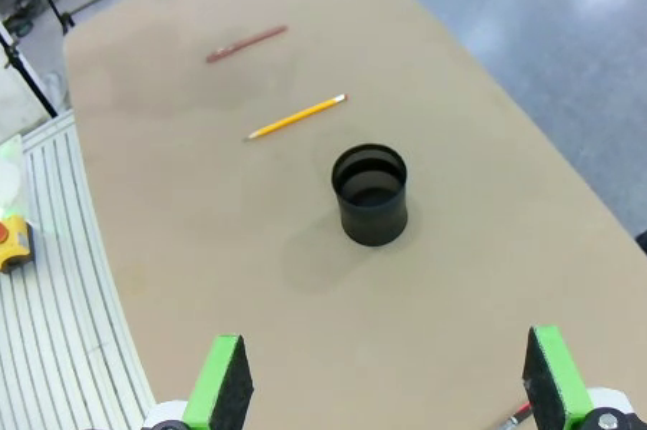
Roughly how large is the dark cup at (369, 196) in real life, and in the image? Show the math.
Real span ≈ 12.1 cm
Endpoints: (369, 144), (369, 245)
Apparent span = 245 − 144 = 101 px
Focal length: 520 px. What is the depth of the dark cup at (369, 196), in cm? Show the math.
Distance = focal length × real span / apparent span = 520 × 12.1 / 101 = 62.3 cm
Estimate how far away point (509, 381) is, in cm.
53.4
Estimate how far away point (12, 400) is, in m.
0.66
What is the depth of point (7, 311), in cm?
74.1
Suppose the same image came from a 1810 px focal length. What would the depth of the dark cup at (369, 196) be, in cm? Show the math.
Distance = focal length × real span / apparent span = 1810 × 12.1 / 101 = 216.8 cm
